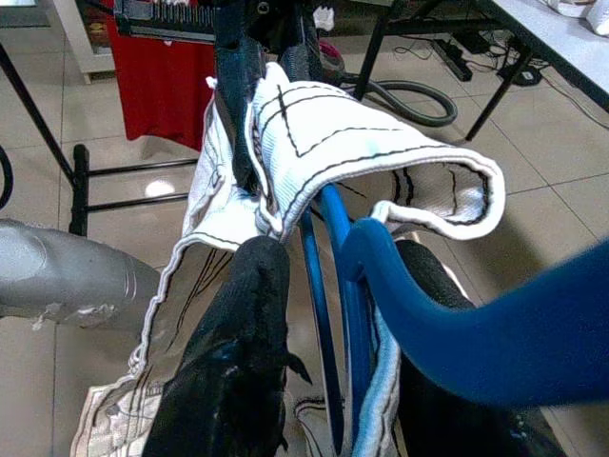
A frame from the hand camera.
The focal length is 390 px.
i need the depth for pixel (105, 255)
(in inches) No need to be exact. About 17 in from the camera.
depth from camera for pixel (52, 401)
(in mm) Close to 829 mm.
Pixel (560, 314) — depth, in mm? 63 mm from the camera.
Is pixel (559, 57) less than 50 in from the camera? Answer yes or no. yes
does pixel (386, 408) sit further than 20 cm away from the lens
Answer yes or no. no
